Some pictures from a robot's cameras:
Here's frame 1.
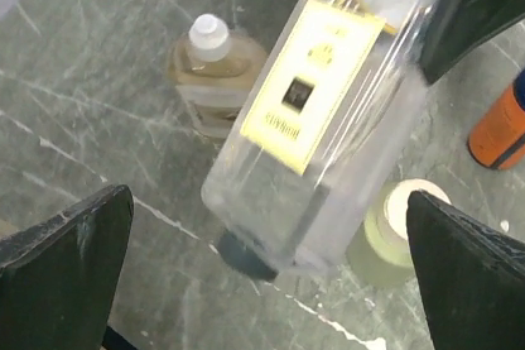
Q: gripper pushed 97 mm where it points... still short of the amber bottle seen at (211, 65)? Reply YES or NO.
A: YES.
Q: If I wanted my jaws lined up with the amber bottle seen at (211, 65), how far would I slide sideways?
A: Left 53 mm.
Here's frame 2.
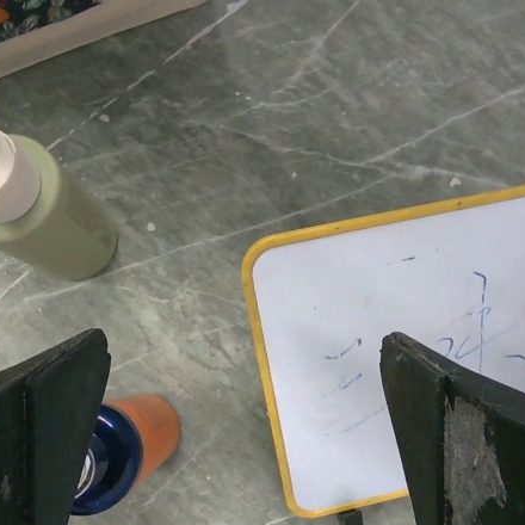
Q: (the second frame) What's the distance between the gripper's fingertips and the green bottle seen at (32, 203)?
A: 189 mm.
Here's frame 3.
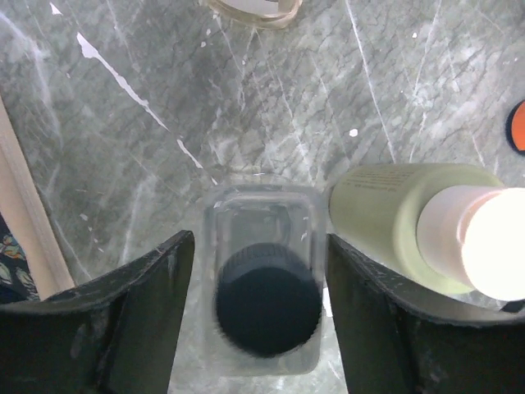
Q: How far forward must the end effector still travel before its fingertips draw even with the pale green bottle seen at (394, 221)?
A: 16 mm.
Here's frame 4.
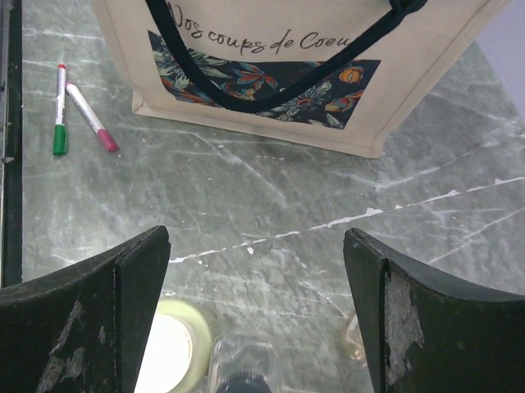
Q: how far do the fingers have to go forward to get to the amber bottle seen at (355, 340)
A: 20 mm.
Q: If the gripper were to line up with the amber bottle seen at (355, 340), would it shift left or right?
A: Right.
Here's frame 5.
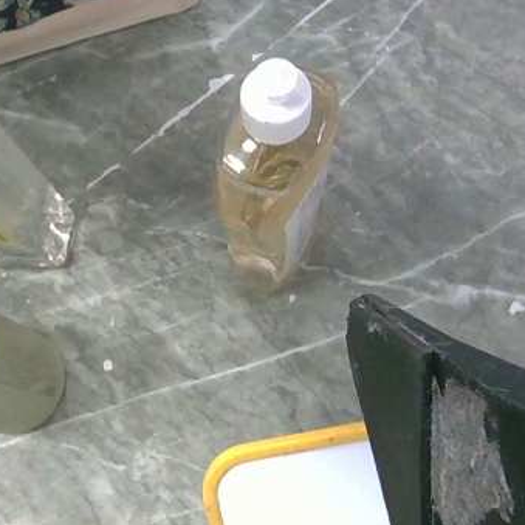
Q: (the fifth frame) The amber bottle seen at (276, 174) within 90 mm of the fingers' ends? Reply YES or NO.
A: NO.
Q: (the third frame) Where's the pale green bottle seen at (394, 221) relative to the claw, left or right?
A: Right.
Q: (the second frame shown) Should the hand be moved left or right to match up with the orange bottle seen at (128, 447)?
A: Left.
